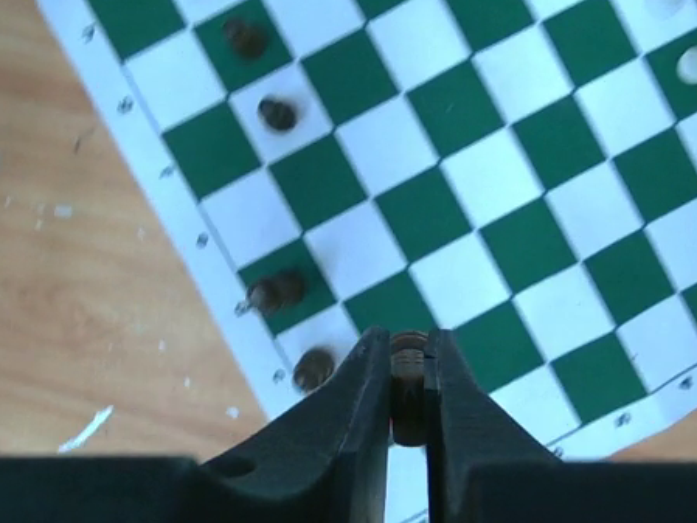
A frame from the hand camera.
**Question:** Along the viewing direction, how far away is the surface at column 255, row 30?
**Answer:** 32.0 centimeters.

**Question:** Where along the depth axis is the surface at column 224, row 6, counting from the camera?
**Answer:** 32.7 centimeters.

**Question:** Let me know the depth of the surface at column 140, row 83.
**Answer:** 33.3 centimeters.

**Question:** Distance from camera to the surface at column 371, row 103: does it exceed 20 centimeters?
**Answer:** Yes.

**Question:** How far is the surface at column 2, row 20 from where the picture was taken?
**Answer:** 33.9 centimeters.

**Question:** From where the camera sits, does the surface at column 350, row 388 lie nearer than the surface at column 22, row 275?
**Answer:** Yes.

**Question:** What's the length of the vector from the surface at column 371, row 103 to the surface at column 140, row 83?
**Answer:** 11.1 centimeters.

